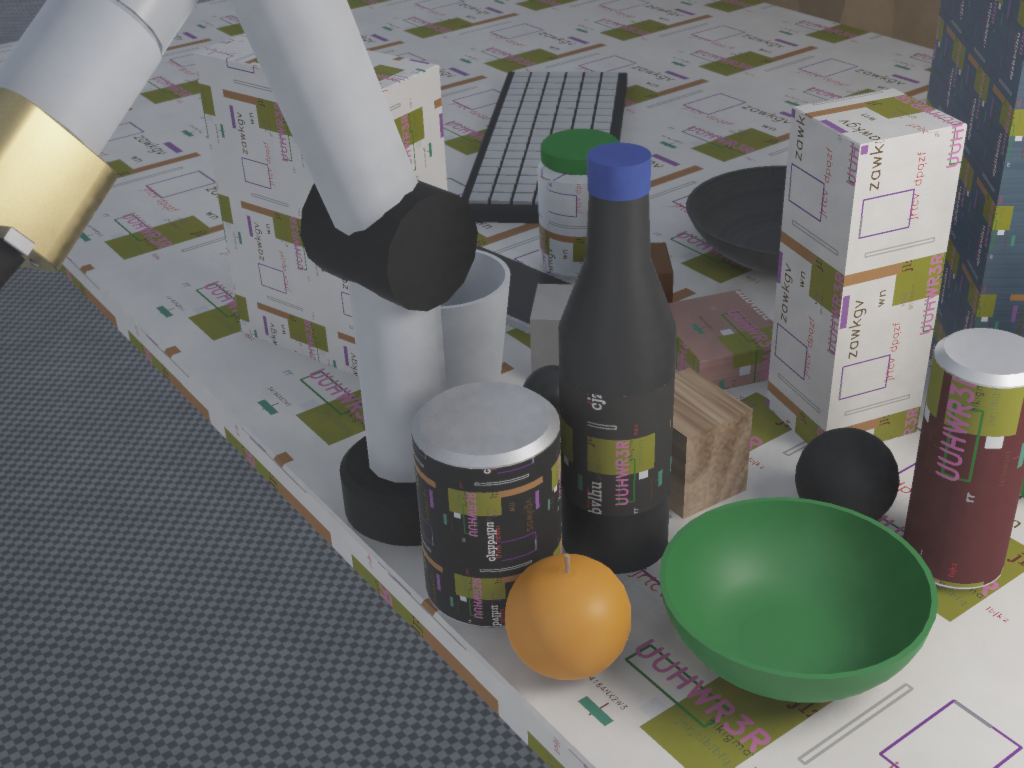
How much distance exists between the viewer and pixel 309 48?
1.804ft

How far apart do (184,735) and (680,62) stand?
0.947 m

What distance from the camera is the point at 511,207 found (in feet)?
3.513

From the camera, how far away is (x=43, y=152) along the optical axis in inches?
19.20

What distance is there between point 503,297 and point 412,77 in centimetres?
14.4

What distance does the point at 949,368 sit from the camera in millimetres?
611

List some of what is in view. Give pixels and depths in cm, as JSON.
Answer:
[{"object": "can", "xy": [485, 494], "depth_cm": 60.7}]

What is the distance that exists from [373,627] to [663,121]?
72.4cm

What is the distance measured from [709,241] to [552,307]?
0.182m

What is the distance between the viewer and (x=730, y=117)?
127.1cm

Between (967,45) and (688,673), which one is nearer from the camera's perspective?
(688,673)

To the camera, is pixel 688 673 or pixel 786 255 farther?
pixel 786 255

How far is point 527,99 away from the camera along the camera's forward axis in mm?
1287

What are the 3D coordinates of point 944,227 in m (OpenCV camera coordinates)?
(0.245, -0.089, 0.717)

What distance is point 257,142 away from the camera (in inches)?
32.44

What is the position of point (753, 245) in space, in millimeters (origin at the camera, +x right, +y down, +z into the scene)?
(194, -111, 1016)

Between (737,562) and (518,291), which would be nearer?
(737,562)

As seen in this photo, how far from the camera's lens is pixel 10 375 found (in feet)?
6.983
